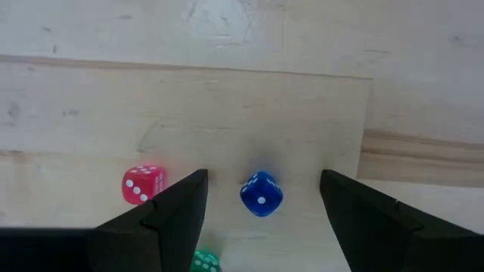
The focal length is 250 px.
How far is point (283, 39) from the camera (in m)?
0.10
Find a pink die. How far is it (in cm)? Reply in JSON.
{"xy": [144, 178], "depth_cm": 10.3}
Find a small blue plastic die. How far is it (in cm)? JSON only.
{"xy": [261, 193], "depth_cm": 10.1}
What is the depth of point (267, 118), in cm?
10.6
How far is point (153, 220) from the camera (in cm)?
6.2
